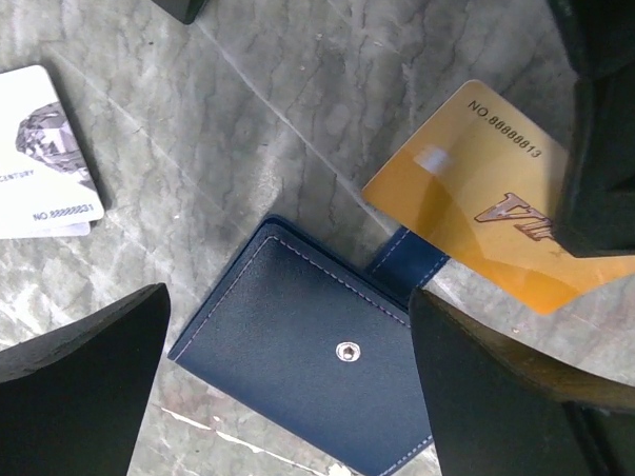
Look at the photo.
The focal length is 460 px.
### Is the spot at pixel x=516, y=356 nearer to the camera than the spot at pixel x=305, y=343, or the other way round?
spot at pixel x=516, y=356

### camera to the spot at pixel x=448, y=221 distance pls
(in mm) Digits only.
151

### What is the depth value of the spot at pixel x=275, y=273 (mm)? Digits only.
156

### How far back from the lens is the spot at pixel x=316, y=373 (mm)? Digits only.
172

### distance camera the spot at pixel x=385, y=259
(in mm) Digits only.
165

